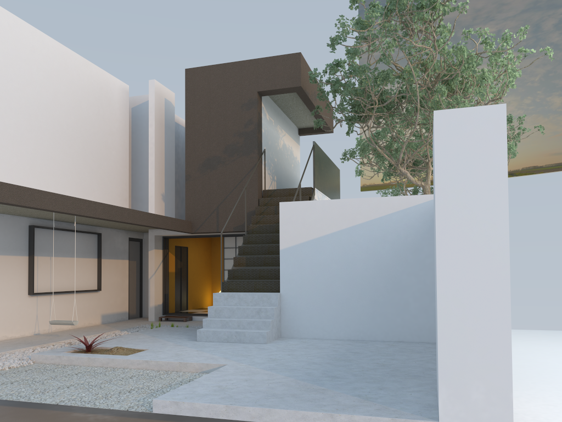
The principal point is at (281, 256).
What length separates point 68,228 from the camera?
392 inches

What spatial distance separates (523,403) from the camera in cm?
670

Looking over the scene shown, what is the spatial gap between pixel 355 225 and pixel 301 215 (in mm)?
911

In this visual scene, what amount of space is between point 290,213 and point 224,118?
3.86m

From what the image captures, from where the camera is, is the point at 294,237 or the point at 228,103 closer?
the point at 294,237

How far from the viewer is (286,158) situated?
12.6 metres

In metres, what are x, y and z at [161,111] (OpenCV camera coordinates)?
(-2.94, -3.57, 11.95)

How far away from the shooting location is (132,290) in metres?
12.1

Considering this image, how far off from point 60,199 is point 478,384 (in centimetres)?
611

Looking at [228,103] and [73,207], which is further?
[228,103]

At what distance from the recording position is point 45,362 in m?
6.46

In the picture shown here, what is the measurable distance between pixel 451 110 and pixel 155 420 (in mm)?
4887

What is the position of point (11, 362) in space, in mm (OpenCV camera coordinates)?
(-3528, 1378, 6337)

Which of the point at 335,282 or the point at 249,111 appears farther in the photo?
the point at 249,111

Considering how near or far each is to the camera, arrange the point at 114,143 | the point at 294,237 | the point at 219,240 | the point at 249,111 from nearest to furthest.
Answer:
the point at 294,237 < the point at 249,111 < the point at 114,143 < the point at 219,240

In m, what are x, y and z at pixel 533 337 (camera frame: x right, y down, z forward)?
(6.89, 2.20, 13.21)

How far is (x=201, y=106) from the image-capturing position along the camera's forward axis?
10.9 m

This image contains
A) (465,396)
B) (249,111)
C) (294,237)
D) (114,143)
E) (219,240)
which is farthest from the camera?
(219,240)

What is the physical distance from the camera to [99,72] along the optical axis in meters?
11.0

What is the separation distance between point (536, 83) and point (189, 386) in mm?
19240

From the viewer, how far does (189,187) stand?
36.0ft

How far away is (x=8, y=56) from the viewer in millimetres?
8585

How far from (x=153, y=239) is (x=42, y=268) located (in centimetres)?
284
